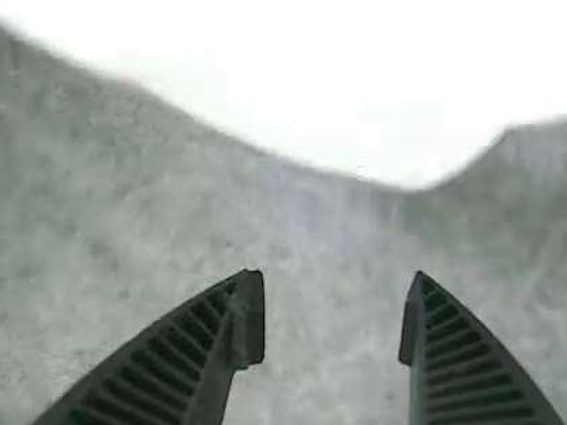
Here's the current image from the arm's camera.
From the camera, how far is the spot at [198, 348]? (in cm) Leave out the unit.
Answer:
10.8
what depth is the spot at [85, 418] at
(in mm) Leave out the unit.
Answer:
91
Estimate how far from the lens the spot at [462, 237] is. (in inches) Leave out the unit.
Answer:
6.2
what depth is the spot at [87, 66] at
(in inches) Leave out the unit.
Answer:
5.7
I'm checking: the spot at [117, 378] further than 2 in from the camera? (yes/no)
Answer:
yes
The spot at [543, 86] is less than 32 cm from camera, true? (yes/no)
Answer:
yes
